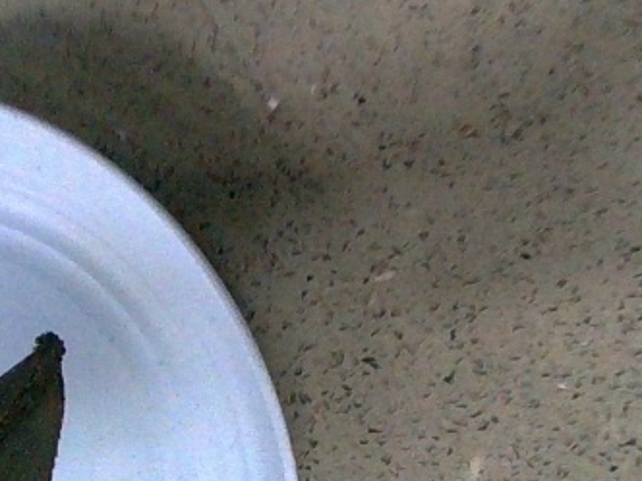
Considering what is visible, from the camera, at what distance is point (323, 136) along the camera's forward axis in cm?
20.7

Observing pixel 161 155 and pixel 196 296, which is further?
pixel 161 155

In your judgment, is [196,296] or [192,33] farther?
[192,33]

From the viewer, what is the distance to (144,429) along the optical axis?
0.628 feet

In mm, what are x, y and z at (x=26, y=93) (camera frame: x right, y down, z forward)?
(-84, -42, 216)

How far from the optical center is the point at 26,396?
3.50 inches

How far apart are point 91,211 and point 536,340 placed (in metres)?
0.12

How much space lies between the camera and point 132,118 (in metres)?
0.21

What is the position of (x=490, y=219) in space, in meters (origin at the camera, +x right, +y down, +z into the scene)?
(0.044, -0.006, 0.201)

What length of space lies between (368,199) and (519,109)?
0.153 feet

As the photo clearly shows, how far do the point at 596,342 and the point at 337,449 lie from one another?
71 millimetres

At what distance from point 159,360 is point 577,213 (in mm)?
113

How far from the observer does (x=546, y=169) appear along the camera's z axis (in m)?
0.20

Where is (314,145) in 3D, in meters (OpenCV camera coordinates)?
(-0.002, -0.026, 0.207)

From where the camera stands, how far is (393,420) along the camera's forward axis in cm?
19.9

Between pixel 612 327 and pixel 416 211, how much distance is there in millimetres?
57

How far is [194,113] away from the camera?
21.1 centimetres

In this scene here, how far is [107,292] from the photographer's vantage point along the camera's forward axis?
0.649 ft

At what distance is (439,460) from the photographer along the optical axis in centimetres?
19.7

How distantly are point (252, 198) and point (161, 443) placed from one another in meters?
0.07

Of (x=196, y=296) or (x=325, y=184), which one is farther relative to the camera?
(x=325, y=184)
